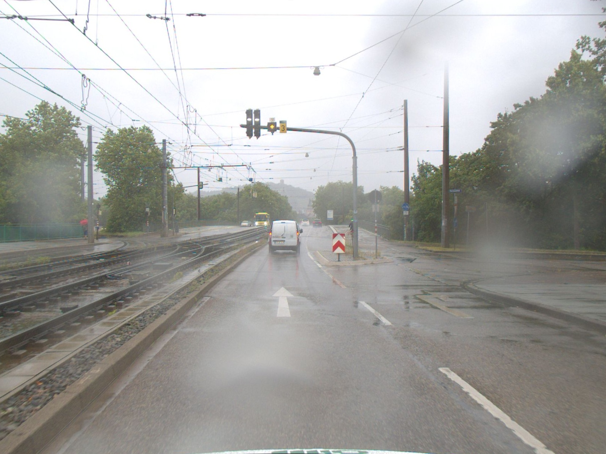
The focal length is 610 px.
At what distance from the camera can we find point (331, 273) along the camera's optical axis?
81.4 ft

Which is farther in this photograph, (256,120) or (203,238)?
(203,238)

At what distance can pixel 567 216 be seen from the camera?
43.2 meters

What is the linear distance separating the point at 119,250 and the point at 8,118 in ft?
139

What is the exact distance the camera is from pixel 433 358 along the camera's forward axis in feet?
24.3

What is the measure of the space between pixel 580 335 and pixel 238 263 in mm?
15483

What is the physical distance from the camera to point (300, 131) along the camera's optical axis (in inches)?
972

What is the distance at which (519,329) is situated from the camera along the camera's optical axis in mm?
9260

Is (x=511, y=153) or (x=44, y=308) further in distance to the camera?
(x=511, y=153)

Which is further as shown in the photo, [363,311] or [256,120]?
[256,120]

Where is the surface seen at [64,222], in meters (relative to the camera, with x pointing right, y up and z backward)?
(-23.70, 0.40, -60.26)

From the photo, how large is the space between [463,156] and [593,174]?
15.2m

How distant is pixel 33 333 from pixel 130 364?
1.92 meters

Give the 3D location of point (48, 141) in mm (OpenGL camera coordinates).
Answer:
(-27337, 8778, -65000)

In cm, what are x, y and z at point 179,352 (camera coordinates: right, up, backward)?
(-150, -145, -741)

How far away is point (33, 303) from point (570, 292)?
1122cm

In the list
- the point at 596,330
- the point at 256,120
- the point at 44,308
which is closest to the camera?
the point at 596,330

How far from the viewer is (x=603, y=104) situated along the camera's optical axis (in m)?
38.2

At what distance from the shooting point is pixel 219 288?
15.0m

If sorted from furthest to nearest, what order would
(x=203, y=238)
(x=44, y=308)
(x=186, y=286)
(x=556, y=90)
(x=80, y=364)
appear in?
1. (x=203, y=238)
2. (x=556, y=90)
3. (x=186, y=286)
4. (x=44, y=308)
5. (x=80, y=364)

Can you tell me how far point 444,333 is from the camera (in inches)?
344

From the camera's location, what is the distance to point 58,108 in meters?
67.5

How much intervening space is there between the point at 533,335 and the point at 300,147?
1685 cm
